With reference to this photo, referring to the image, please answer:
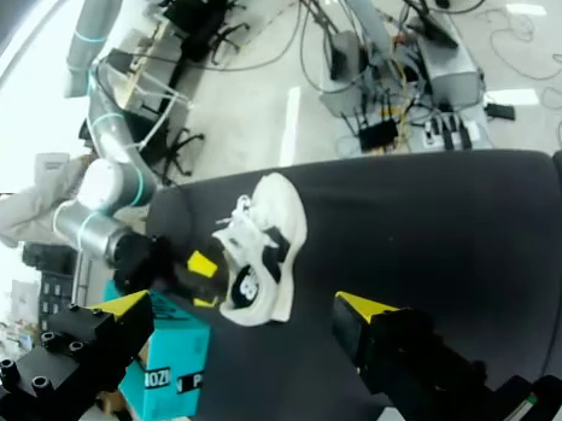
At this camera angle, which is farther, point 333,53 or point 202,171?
point 202,171

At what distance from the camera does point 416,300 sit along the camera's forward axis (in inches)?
12.76

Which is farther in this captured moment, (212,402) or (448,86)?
(448,86)

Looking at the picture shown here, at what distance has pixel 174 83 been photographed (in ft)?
11.020

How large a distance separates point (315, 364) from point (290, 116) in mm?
1585

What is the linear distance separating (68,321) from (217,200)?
616 millimetres

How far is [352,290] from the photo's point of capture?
0.391 meters

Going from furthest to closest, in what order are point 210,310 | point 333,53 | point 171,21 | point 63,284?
point 171,21
point 63,284
point 333,53
point 210,310

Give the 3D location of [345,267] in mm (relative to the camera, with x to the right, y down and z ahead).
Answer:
(109, 94, 410)

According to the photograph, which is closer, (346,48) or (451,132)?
(451,132)

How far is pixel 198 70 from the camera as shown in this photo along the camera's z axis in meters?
2.961

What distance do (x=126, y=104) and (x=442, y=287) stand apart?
293.1 centimetres

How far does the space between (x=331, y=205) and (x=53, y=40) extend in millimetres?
3858

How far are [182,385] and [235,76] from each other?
2552 mm

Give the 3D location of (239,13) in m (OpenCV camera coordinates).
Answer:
(-0.480, -2.766, 2.776)

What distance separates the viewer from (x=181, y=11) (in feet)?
7.244

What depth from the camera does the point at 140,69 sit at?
233.5cm

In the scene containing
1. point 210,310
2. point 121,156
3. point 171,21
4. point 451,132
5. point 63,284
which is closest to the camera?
point 121,156

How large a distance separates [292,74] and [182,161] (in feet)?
4.631

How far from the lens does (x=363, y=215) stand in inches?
16.37

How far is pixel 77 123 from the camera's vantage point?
87.08 inches

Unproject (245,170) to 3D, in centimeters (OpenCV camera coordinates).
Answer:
(-25.5, -28.8, 181.6)

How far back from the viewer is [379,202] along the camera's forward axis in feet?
1.325
